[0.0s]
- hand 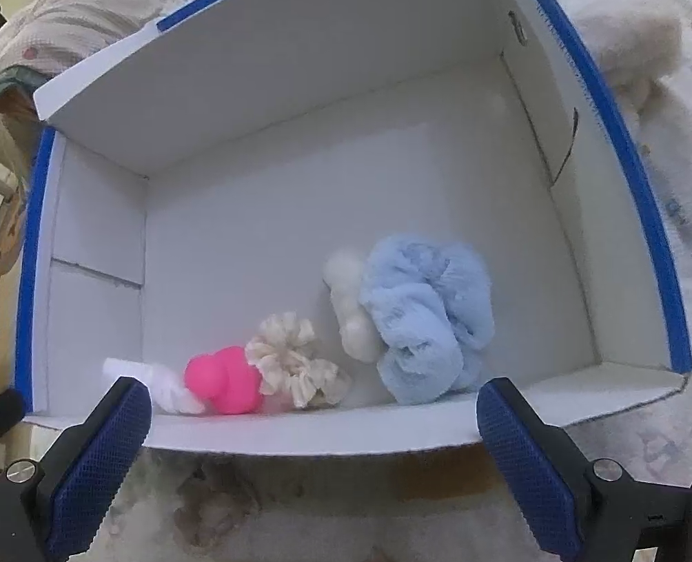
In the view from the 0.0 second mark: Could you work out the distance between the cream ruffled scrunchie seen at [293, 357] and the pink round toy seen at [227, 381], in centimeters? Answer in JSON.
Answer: {"answer_cm": 4.7}
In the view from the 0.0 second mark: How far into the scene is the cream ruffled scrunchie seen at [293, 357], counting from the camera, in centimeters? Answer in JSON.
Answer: {"answer_cm": 24.2}
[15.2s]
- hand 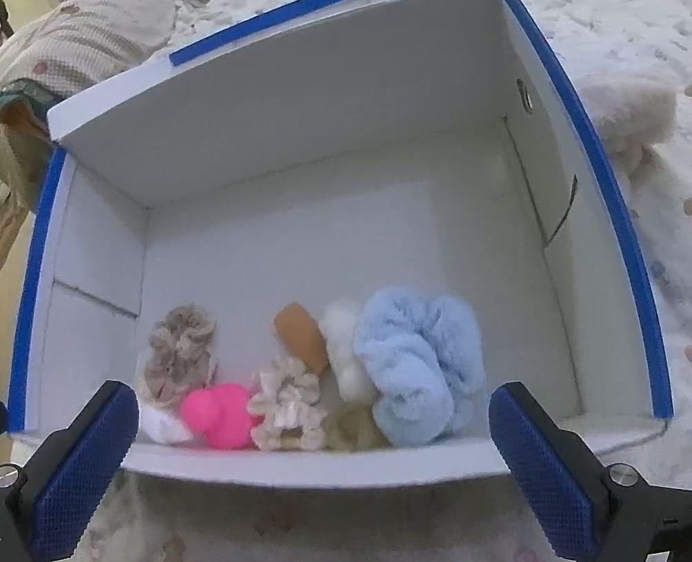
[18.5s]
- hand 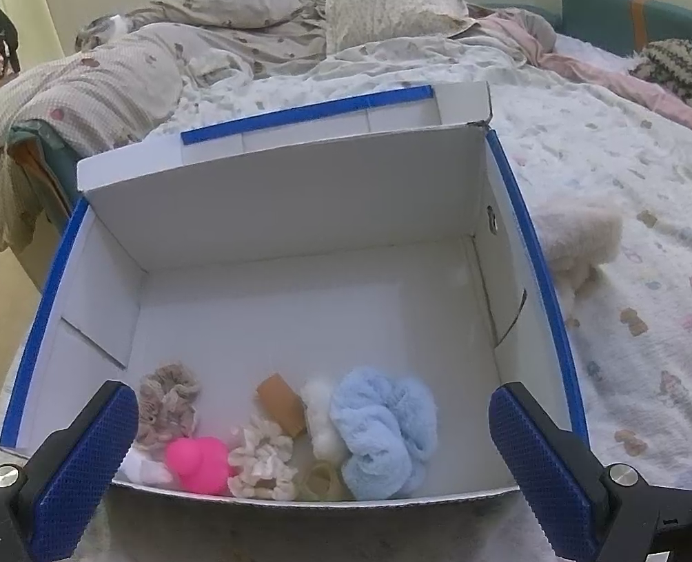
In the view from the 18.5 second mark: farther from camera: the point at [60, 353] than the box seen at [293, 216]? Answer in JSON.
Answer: {"answer": false}
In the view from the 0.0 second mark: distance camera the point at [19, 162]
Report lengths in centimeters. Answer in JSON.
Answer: {"answer_cm": 58.0}
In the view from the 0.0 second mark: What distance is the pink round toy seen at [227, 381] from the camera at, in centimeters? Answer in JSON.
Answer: {"answer_cm": 25.1}
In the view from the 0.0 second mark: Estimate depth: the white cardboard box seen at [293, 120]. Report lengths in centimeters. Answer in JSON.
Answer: {"answer_cm": 30.8}
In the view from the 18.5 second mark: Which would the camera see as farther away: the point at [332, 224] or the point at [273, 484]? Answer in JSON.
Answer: {"answer": "point at [332, 224]"}
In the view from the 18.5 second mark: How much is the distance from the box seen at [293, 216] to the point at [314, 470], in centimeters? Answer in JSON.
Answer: {"answer_cm": 19.8}
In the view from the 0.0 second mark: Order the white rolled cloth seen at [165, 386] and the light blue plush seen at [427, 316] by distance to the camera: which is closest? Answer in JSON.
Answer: {"answer": "light blue plush"}
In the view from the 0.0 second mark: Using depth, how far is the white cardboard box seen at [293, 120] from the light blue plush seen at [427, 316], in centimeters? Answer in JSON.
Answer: {"answer_cm": 19.7}
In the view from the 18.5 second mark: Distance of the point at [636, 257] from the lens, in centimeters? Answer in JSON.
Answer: {"answer_cm": 36.8}
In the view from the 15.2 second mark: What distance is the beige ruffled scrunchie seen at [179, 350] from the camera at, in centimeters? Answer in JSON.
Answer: {"answer_cm": 28.5}
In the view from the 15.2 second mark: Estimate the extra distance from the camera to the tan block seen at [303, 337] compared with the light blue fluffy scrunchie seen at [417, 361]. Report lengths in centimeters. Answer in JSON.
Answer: {"answer_cm": 6.3}
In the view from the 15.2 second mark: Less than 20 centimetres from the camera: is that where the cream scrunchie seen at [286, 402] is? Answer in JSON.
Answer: {"answer": false}
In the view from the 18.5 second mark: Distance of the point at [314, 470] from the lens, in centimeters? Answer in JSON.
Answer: {"answer_cm": 25.9}
